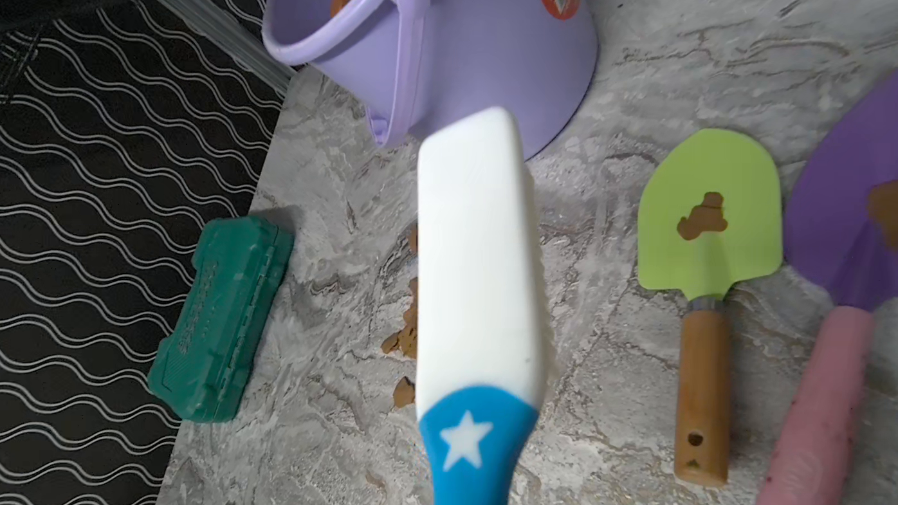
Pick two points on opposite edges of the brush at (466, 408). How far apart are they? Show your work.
Real span ~ 3.0 cm
Edge pixels: (416, 407), (539, 410)
Apparent span = sqrt((539 - 416)**2 + (410 - 407)**2) = 123 px
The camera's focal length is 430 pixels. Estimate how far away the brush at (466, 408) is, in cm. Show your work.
Distance from the camera = focal length * real span / apparent span = 430 * 3.0 / 123 = 10.5 cm
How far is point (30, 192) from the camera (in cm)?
54.5
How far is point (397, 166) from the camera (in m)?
0.47
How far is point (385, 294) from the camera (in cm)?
42.2
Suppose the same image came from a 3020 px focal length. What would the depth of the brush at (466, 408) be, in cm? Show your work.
Distance from the camera = focal length * real span / apparent span = 3020 * 3.0 / 123 = 73.7 cm
